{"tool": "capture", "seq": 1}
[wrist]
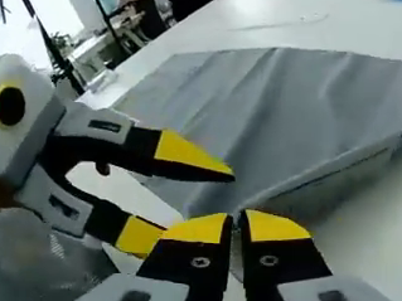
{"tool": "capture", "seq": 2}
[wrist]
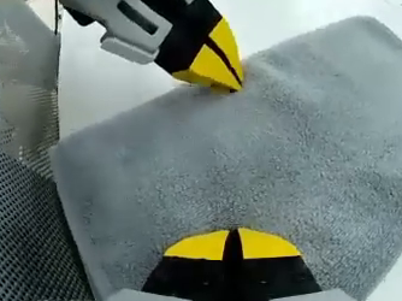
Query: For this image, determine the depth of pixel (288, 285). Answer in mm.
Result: It's 68 mm away.
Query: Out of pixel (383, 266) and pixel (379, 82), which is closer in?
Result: Pixel (383, 266) is closer.
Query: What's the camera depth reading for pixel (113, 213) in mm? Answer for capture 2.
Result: Its depth is about 130 mm.
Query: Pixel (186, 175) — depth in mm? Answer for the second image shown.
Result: Depth: 141 mm.
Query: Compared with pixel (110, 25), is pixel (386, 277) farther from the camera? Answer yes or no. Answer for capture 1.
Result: no
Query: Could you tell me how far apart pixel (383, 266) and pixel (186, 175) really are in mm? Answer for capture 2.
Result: Best guess: 121 mm.
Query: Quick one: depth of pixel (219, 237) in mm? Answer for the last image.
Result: The depth is 100 mm.
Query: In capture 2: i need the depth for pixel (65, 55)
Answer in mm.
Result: Looks like 257 mm.
